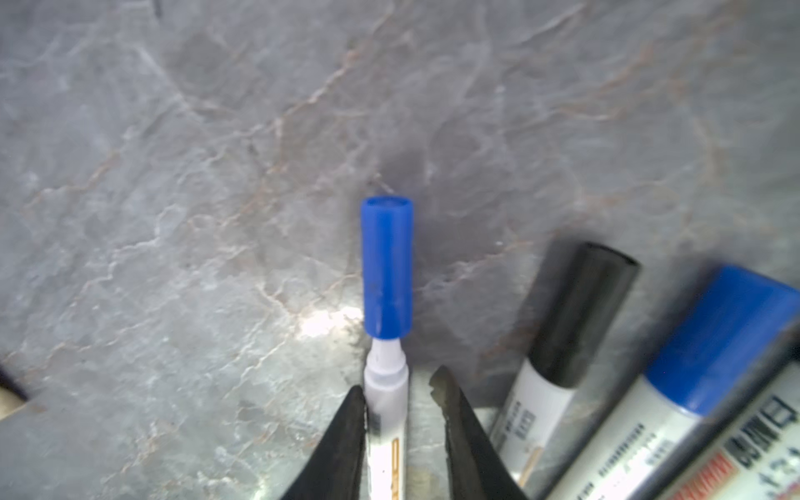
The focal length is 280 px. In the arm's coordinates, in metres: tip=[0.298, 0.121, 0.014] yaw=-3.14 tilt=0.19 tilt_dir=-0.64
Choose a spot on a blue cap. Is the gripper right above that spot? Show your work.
Blue cap: at (693, 372)
Where the gripper would land: (401, 400)
Offset right in the picture ~ 0.075 m
Offset up in the picture ~ 0.026 m
Picture right, in the arm's axes = (cos(yaw), sin(yaw)) = (cos(-3.14), sin(-3.14)) = (-1.000, -0.002)
Picture up, in the arm's axes = (-sin(yaw), cos(yaw)) = (0.002, -1.000)
Move = offset right * picture right + offset up * picture up = 0.075 * (-1.000, -0.002) + 0.026 * (0.002, -1.000) = (-0.075, -0.026) m
Goal = tip + move = (0.298, 0.121) + (-0.075, -0.026) = (0.223, 0.095) m
Length of the move = sqrt((-0.075)**2 + (-0.026)**2) = 0.079 m
Lined up (within 0.02 m)? 0.079 >= 0.02, so no
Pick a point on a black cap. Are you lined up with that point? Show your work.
Black cap: at (551, 360)
Where the gripper would land: (401, 400)
Offset right in the picture ~ 0.041 m
Offset up in the picture ~ 0.026 m
Picture right, in the arm's axes = (cos(yaw), sin(yaw)) = (cos(-3.14), sin(-3.14)) = (-1.000, -0.002)
Picture up, in the arm's axes = (-sin(yaw), cos(yaw)) = (0.002, -1.000)
Move = offset right * picture right + offset up * picture up = 0.041 * (-1.000, -0.002) + 0.026 * (0.002, -1.000) = (-0.041, -0.026) m
Goal = tip + move = (0.298, 0.121) + (-0.041, -0.026) = (0.257, 0.095) m
Length of the move = sqrt((-0.041)**2 + (-0.026)**2) = 0.049 m
Lined up (within 0.02 m)? 0.049 >= 0.02, so no
